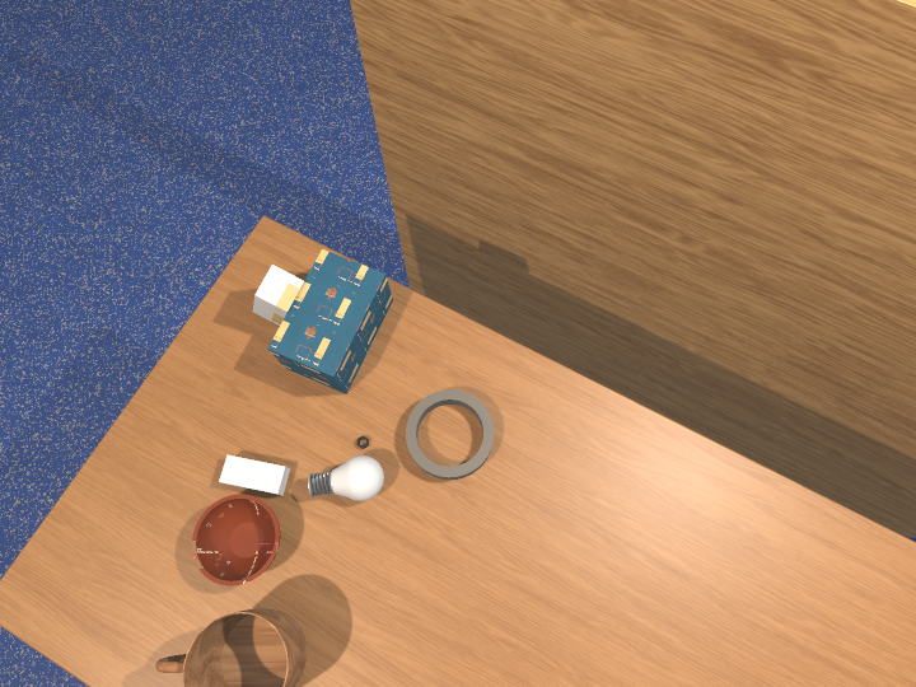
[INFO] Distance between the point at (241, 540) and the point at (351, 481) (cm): 15 centimeters
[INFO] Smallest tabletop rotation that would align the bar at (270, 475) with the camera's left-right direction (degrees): 11°
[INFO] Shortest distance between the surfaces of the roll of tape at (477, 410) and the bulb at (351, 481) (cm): 3 centimeters
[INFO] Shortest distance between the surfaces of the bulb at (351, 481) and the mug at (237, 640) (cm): 12 centimeters
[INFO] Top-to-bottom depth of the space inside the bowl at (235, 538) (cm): 4 centimeters
